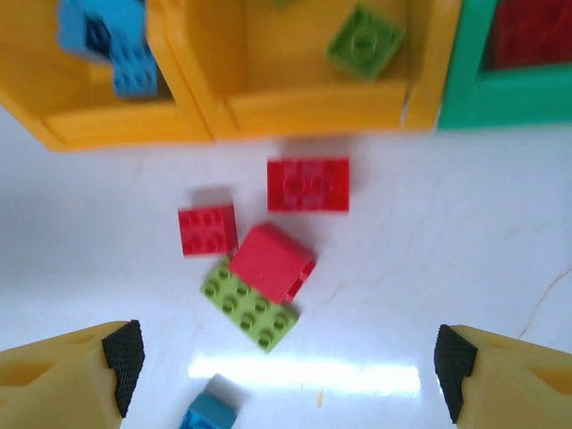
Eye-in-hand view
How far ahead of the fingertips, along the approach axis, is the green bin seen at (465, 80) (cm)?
9.4 cm
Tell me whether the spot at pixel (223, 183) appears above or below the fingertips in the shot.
above
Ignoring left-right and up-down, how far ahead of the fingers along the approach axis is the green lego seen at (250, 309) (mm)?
109 mm
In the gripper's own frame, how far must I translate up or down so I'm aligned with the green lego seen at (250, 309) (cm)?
8.7 cm down
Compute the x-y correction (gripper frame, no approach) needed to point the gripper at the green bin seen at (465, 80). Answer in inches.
3.0 in to the right, then 2.2 in up
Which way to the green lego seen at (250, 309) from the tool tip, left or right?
left
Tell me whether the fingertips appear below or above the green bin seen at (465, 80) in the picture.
below
